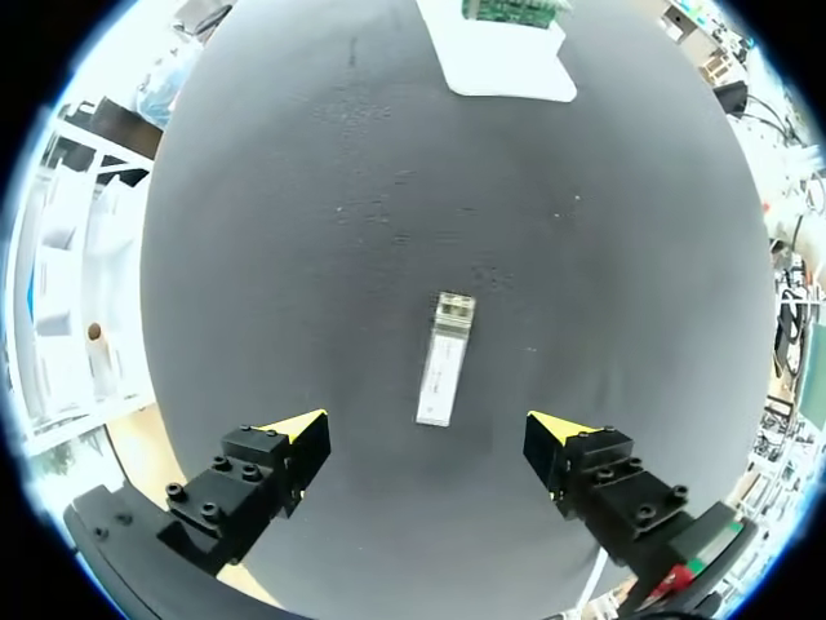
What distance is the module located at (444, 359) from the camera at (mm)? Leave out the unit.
111
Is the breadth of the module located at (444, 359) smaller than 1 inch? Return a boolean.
true
